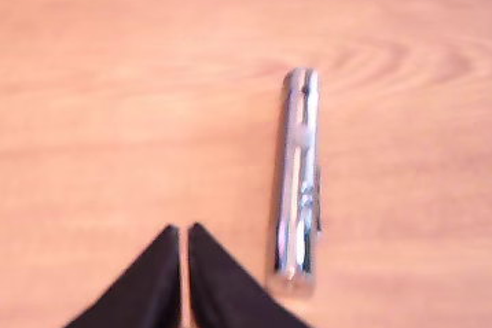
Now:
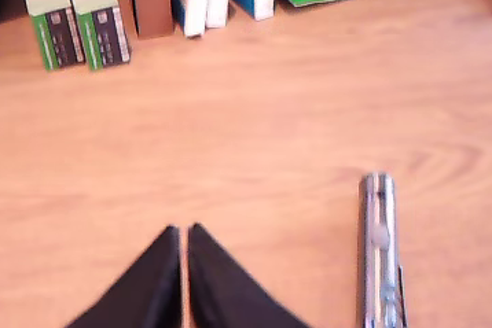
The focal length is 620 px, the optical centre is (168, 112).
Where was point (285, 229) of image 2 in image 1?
[203, 125]
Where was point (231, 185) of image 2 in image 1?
[149, 75]
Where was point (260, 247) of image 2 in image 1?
[176, 143]
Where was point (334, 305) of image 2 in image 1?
[248, 206]
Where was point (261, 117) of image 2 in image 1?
[185, 1]
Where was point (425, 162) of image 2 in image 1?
[351, 59]
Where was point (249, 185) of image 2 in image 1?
[168, 76]
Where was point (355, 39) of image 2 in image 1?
out of view
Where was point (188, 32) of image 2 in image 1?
out of view
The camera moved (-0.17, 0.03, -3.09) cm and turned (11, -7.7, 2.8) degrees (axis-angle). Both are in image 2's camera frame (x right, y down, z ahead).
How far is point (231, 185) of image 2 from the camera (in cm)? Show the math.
Match in image 1: (149, 75)
Lens distortion: small
With the camera's turn undone = (149, 75) rotated by (-11, 7.7, -2.8) degrees = (234, 194)
Parallax in y = 194 - 185 = 9 px, too small to triangulate
Estimated depth ~ 33.6 cm
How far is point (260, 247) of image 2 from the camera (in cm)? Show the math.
Match in image 1: (176, 143)
Lens distortion: small
With the camera's turn undone = (176, 143) rotated by (-11, 7.7, -2.8) degrees = (266, 264)
Parallax in y = 264 - 247 = 17 px
Pixels from centre = 264 - 112 = 152 px
Depth = (focal length * move down - pixels from centre * move ahead) / parallax = (620 * 0.03 - 152 * (-3.09)) / 17 = (18.6 - (-469.68)) / 17 = 488.28 / 17 = 28.7 cm
